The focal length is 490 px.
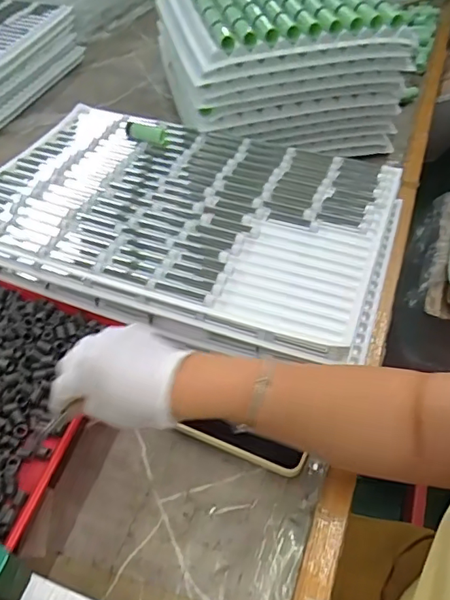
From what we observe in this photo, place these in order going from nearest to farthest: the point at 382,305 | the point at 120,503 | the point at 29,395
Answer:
the point at 120,503 < the point at 29,395 < the point at 382,305

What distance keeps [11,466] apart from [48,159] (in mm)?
400

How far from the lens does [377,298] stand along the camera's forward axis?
58.2 cm

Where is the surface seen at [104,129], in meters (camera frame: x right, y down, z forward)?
(-0.174, -0.247, 0.732)

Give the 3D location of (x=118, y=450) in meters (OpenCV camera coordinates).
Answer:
(-0.108, 0.153, 0.499)

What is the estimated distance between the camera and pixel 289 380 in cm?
38.8

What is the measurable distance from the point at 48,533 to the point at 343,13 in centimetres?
72.6

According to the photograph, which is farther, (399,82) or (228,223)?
(399,82)

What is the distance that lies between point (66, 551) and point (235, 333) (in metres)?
0.25

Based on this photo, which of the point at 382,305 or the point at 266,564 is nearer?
the point at 266,564

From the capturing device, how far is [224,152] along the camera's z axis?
2.321 ft

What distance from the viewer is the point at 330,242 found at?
0.57 metres

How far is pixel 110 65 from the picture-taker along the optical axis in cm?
112.1

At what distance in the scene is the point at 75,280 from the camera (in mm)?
540

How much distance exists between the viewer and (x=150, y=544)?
0.44 metres

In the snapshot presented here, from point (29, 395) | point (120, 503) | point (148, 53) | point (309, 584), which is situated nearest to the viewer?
point (309, 584)

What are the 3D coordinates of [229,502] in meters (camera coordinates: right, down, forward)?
(0.005, 0.190, 0.460)

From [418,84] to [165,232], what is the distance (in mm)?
693

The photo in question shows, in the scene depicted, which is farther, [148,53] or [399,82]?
[148,53]

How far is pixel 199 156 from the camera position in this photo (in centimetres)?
69.1

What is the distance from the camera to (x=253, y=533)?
44.3 centimetres

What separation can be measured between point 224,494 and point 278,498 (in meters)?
0.05

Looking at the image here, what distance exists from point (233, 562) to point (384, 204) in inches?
17.18
